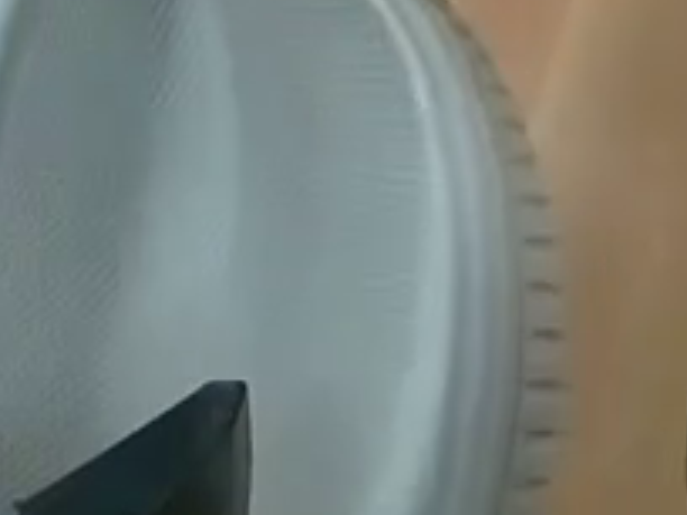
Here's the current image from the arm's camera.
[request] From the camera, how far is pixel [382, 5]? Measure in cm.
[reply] Roughly 12.4 cm from the viewpoint.
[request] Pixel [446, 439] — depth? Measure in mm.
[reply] I'd say 119 mm.
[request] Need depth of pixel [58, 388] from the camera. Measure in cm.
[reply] Maybe 12.1 cm.
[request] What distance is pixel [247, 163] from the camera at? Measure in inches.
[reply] That's 4.9 in.
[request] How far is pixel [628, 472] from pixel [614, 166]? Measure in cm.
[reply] ~8.1 cm
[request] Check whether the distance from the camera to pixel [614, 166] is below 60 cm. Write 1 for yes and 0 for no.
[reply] 1
